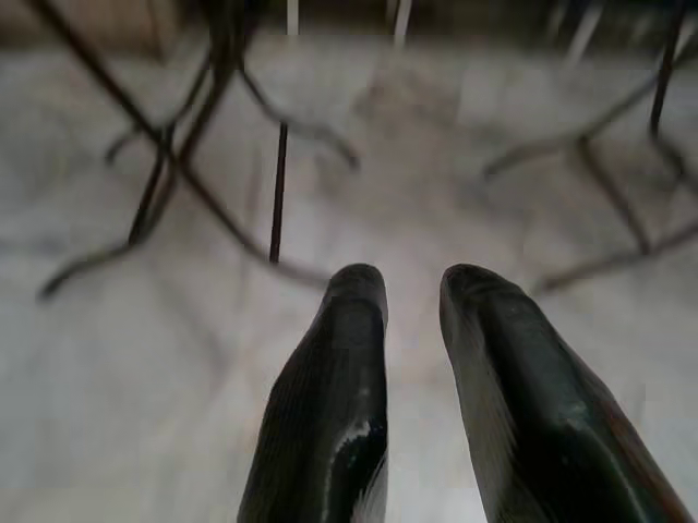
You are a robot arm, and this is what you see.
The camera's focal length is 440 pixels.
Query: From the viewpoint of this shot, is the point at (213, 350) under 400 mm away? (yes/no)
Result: no
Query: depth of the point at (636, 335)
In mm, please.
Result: 894 mm
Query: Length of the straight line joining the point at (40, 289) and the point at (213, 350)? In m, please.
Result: 0.383 m
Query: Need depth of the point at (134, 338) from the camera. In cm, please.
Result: 83.7 cm
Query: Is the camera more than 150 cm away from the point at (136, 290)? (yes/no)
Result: no
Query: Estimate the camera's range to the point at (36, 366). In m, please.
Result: 0.812 m
